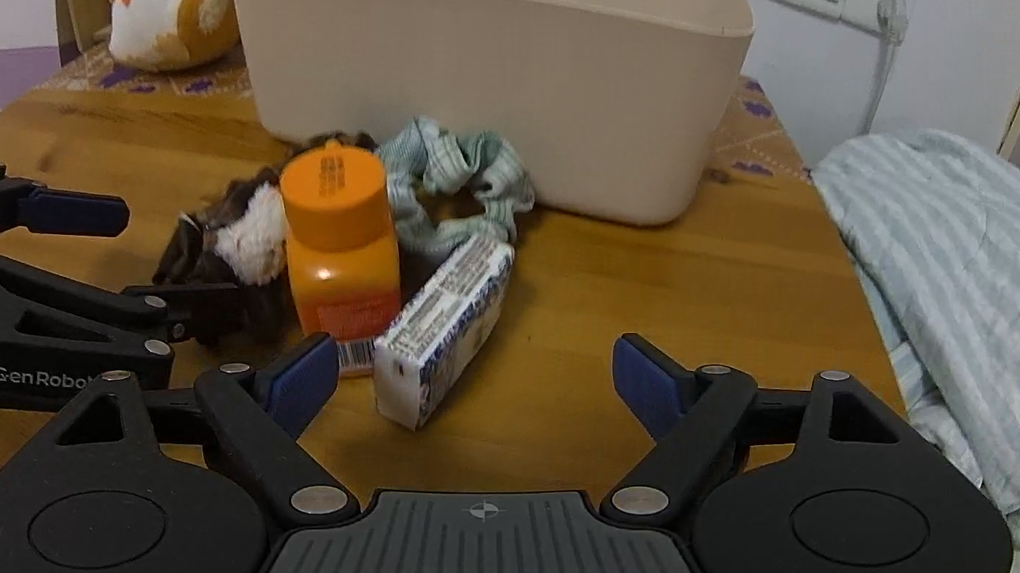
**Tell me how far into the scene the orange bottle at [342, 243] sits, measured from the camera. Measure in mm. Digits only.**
172

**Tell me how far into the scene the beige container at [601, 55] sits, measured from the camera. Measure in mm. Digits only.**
222

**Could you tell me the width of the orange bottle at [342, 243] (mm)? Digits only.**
38

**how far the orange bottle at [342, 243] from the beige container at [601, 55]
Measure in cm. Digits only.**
13.3

